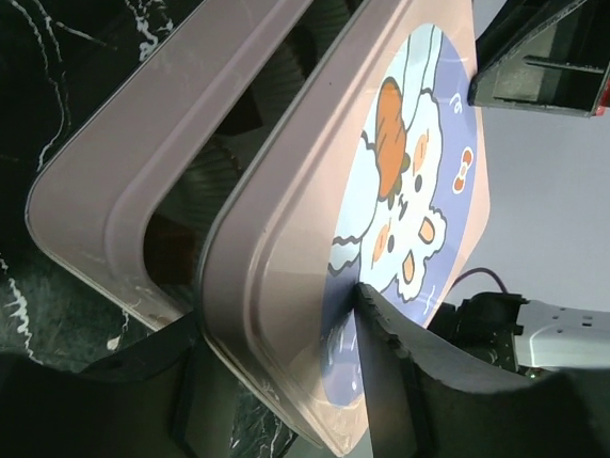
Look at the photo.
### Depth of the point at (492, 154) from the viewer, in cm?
71

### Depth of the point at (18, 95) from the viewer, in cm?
13

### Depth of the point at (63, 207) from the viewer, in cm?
12

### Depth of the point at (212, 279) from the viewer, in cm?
10

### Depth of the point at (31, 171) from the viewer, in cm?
14

